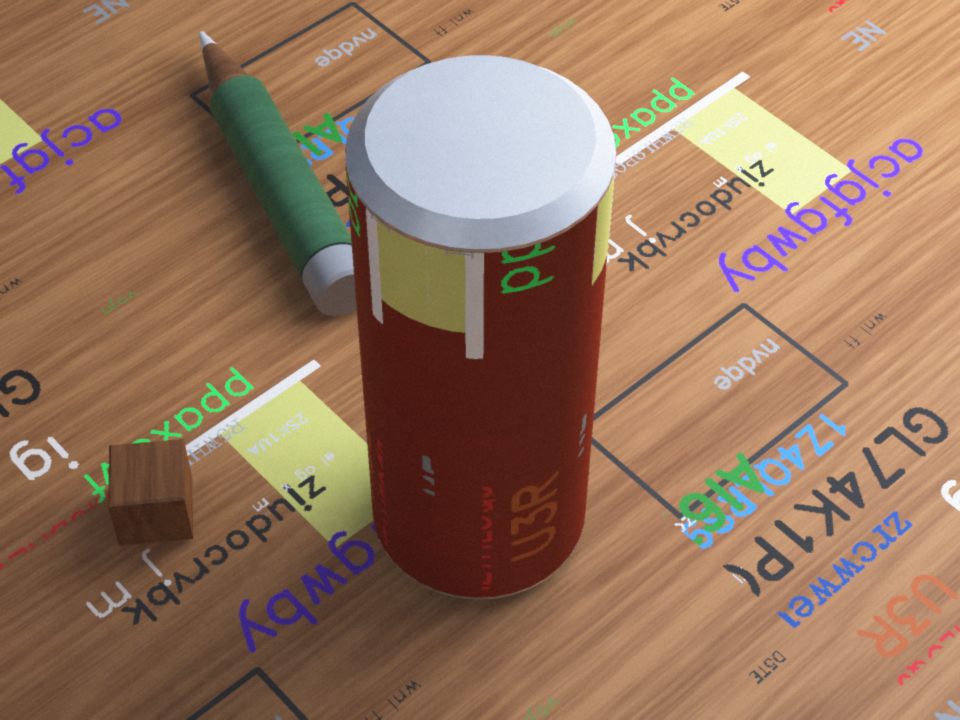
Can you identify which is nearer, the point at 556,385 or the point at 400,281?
the point at 400,281

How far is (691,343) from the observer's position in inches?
19.45

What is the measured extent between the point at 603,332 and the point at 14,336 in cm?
16.0

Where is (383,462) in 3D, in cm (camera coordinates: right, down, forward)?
(-2.2, 2.3, 41.4)

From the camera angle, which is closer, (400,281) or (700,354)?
(400,281)

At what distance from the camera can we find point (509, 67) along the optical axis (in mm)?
366

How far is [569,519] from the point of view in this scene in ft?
1.415

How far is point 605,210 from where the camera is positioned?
35.6 centimetres

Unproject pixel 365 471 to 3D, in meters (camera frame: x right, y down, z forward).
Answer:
(-0.029, 0.029, 0.467)

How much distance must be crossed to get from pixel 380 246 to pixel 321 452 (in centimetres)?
12.9

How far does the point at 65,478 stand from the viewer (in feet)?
1.528

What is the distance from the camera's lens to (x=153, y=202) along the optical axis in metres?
0.526

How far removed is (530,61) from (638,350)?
0.118 m

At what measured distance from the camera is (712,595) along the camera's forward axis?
44.5 centimetres

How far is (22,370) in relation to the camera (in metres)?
0.488

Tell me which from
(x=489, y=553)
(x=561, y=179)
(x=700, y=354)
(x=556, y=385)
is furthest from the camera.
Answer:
(x=700, y=354)
